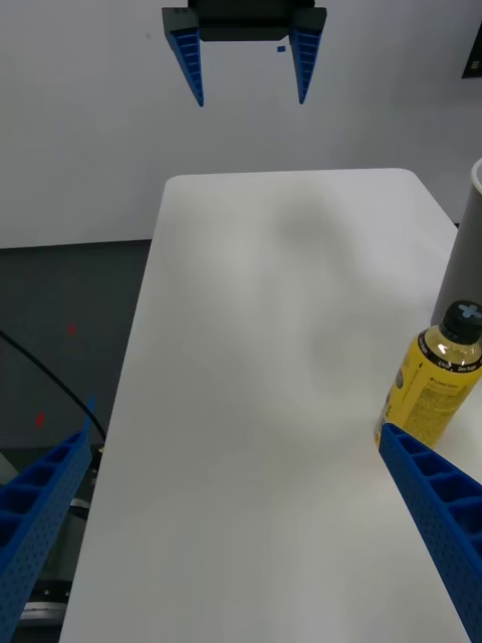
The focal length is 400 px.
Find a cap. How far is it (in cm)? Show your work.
Location: (462, 319)
Edge pixels: (460, 300), (460, 343)
Span in pixels = 343 − 300 = 43 px
True span ≈ 3.5 cm
Distance = focal length × true span / span in pixels = 400 × 3.5 / 43 = 32.6 cm
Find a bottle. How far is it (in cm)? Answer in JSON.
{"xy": [436, 374], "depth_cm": 33.3}
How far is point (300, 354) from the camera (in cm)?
55.5
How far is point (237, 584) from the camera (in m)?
0.36
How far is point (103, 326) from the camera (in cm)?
167.2
